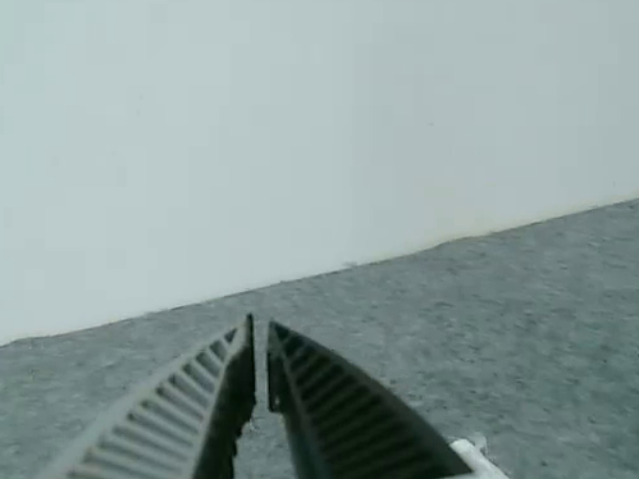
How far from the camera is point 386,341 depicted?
0.402 metres

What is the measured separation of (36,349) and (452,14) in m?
0.431

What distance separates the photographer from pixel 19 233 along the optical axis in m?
0.466

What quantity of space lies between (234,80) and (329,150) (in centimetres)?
10.1

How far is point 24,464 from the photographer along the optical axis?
0.338 metres

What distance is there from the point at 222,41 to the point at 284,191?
0.135 meters

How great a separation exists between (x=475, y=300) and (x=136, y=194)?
28.4 centimetres

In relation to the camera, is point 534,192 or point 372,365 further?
point 534,192

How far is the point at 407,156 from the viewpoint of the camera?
523mm

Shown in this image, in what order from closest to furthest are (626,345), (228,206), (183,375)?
1. (183,375)
2. (626,345)
3. (228,206)

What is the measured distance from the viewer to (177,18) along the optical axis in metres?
0.433

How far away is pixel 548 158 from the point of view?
1.811 ft

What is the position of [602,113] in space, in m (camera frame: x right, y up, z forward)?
(0.263, 0.117, 0.543)

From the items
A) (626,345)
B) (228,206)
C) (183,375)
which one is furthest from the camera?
(228,206)

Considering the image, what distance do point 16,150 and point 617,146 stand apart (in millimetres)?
532

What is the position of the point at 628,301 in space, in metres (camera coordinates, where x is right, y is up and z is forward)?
(0.218, -0.044, 0.414)

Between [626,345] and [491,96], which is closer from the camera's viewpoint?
[626,345]

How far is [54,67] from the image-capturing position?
16.78 inches

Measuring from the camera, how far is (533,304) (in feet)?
1.382

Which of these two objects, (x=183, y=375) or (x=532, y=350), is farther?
(x=532, y=350)

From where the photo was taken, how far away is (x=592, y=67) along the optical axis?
522 mm

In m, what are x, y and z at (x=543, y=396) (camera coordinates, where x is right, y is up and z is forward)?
(0.133, -0.093, 0.346)

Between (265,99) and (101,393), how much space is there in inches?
10.04
